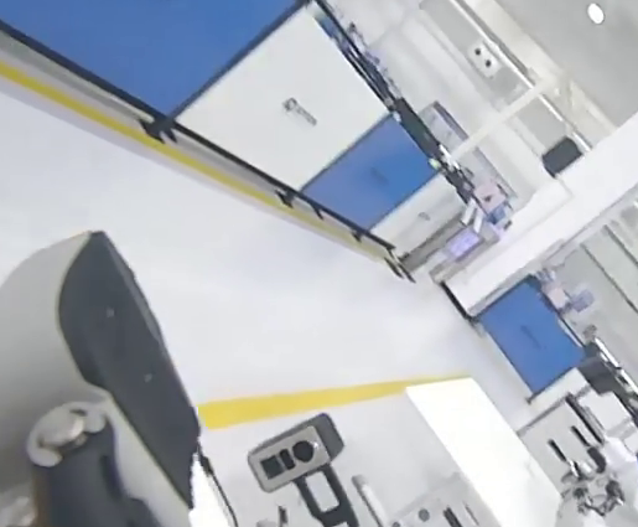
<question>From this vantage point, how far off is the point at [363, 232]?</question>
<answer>5.44 metres</answer>
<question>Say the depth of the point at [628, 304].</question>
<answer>6.44 metres</answer>
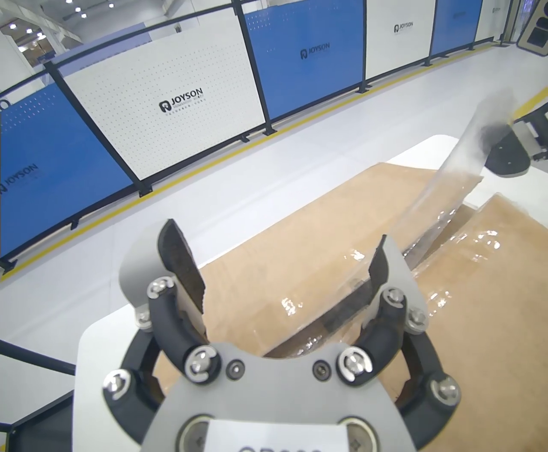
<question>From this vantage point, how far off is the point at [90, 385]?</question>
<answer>0.30 metres</answer>
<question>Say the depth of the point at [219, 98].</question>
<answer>1.91 metres</answer>
